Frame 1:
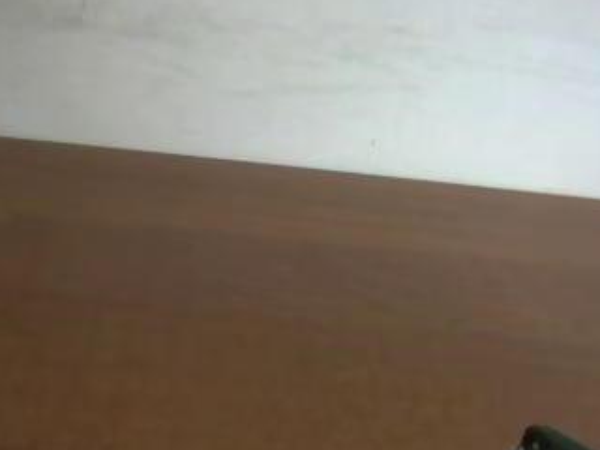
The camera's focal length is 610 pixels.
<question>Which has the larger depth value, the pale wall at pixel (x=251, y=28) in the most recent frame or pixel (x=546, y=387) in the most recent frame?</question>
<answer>The pale wall at pixel (x=251, y=28) in the most recent frame lies farther out.</answer>
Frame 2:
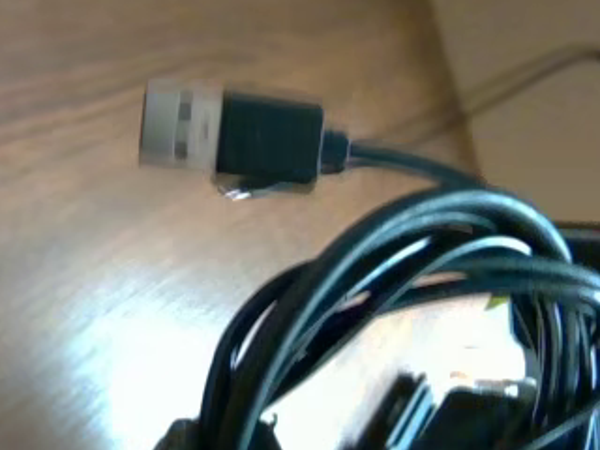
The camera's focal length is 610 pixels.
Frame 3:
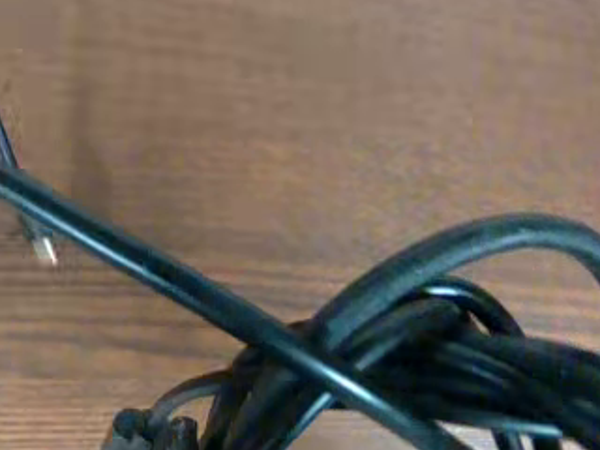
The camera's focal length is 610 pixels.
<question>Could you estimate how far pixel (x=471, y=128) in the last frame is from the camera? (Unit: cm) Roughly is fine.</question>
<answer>Close to 27 cm.</answer>
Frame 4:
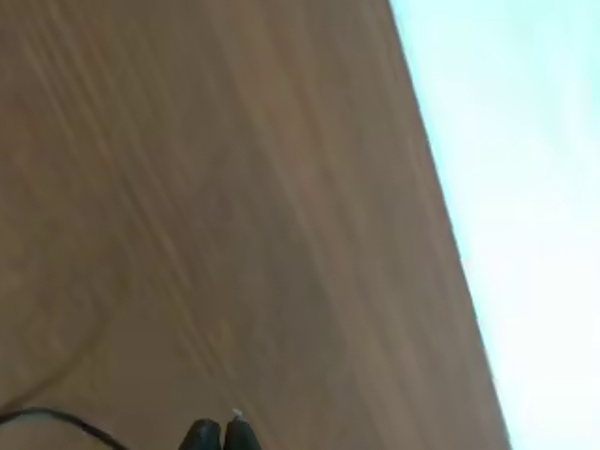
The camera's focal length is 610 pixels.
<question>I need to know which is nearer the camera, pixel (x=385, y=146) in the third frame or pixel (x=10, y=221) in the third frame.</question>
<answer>Closer: pixel (x=10, y=221) in the third frame</answer>
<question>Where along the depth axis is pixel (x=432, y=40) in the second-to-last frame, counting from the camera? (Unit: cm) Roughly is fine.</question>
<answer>That's 27 cm.</answer>
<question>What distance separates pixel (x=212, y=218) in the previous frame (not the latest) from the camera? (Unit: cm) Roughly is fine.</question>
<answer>Around 23 cm.</answer>
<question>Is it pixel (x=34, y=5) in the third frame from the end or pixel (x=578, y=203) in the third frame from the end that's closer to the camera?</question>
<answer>pixel (x=34, y=5) in the third frame from the end</answer>
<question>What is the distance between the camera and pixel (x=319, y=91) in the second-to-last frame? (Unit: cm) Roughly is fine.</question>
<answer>About 25 cm from the camera.</answer>
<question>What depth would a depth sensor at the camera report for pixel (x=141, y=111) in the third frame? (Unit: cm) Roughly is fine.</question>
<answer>Roughly 22 cm.</answer>
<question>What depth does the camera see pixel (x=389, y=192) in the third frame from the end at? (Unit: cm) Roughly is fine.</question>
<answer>Depth: 61 cm.</answer>
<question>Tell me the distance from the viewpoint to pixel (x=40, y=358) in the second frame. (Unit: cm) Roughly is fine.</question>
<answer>About 28 cm from the camera.</answer>
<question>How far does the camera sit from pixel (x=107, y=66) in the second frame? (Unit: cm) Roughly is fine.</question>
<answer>Around 34 cm.</answer>
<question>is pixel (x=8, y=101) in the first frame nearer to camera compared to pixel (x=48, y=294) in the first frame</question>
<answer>nope</answer>
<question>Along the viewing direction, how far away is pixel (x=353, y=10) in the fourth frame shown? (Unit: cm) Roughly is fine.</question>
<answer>I'd say 40 cm.</answer>
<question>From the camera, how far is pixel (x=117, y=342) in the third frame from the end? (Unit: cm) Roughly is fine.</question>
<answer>It's about 32 cm away.</answer>
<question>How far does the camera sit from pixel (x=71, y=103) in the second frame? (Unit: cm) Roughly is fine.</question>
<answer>32 cm or so.</answer>
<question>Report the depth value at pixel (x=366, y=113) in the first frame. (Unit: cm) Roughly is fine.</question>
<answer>I'd estimate 61 cm.</answer>
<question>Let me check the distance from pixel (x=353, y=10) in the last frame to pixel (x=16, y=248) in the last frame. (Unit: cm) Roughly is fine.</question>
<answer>Approximately 26 cm.</answer>
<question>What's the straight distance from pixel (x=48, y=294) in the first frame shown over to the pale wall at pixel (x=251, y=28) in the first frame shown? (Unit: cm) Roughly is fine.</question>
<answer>It's about 31 cm.</answer>
